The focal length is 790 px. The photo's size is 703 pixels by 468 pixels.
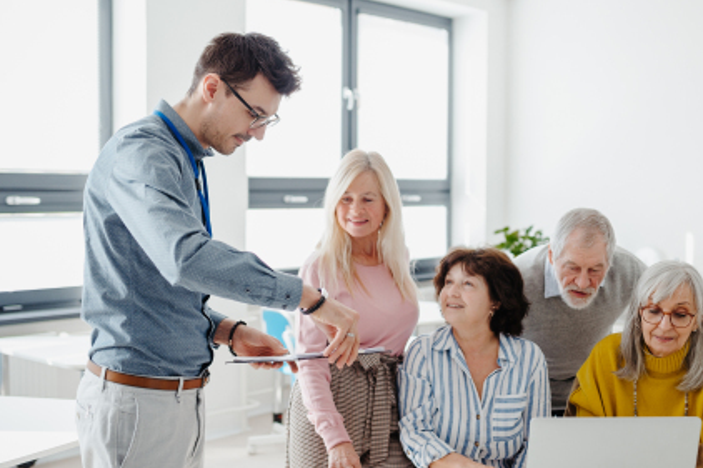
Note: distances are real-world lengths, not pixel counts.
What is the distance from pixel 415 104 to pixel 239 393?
284cm

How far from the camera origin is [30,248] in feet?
14.2

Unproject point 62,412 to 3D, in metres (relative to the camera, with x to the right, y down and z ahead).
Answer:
(-0.89, 0.55, 2.50)

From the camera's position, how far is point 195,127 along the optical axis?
169 centimetres

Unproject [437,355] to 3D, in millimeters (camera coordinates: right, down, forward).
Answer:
(222, 314, 2017)

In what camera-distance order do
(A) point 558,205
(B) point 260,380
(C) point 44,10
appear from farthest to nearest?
(A) point 558,205, (B) point 260,380, (C) point 44,10

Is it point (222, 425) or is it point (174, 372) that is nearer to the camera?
point (174, 372)

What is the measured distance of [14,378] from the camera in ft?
13.0

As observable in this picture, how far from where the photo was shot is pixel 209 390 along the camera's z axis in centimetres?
460

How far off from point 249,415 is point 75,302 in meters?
1.36

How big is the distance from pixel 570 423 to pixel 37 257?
3603mm

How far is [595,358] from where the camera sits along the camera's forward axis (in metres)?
1.95

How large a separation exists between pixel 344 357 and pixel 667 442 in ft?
2.14

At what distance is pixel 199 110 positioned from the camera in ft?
5.51

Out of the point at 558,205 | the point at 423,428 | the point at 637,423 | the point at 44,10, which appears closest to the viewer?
the point at 637,423

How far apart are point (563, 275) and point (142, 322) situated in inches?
47.9

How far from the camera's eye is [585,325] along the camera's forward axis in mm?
2311

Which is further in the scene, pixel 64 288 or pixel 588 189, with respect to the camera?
pixel 588 189

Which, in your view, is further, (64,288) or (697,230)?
(697,230)

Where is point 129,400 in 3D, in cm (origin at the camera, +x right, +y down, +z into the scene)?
(-43, 33, 157)

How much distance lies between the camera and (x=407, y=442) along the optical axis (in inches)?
75.8

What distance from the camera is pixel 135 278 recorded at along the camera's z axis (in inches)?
61.0

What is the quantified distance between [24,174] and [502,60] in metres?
3.90
